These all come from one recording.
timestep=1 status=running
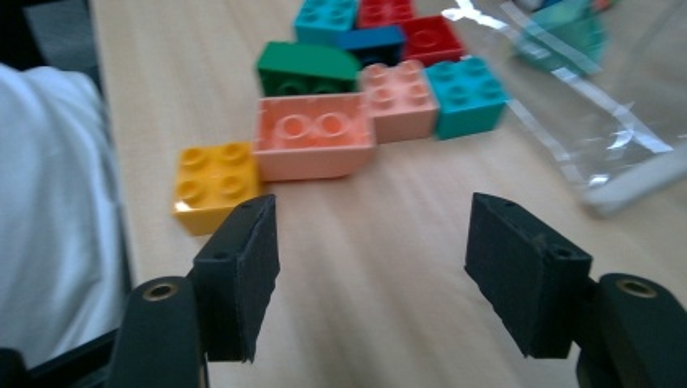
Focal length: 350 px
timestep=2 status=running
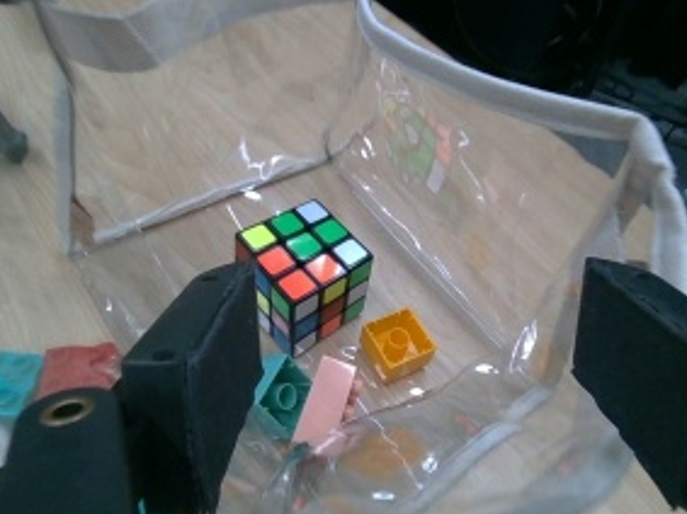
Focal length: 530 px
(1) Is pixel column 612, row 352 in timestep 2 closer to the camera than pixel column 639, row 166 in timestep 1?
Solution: yes
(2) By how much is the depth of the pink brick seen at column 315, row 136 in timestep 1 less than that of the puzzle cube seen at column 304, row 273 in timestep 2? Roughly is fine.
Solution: 0.13 m
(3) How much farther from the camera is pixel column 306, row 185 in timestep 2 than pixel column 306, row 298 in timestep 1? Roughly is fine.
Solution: 0.27 m
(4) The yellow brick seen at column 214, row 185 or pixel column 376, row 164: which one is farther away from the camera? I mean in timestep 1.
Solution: pixel column 376, row 164
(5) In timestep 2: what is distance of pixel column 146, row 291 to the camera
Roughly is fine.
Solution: ~0.32 m
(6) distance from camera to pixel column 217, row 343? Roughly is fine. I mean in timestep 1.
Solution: ~0.07 m
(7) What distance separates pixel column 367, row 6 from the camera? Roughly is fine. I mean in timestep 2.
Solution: ~0.18 m
